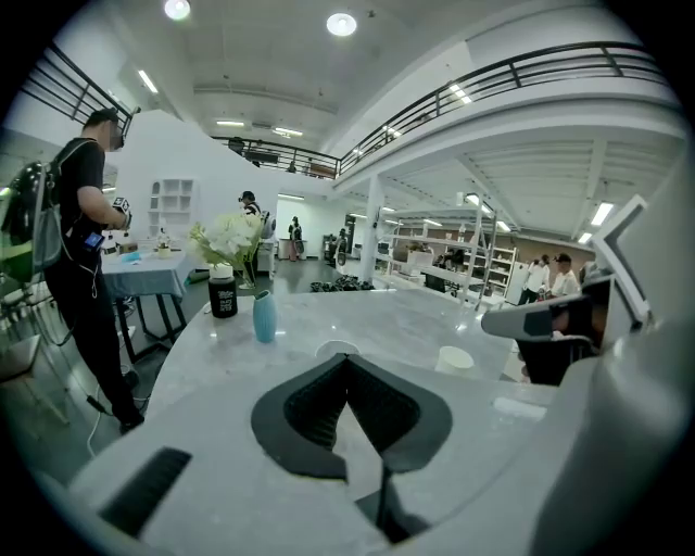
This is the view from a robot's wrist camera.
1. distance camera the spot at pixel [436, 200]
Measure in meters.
4.16 m
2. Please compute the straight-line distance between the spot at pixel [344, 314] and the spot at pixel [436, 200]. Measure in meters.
4.93 m
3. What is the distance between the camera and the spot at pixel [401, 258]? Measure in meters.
2.63 m
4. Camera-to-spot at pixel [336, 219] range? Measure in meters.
5.59 m
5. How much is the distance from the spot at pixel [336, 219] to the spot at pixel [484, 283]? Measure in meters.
4.83 m
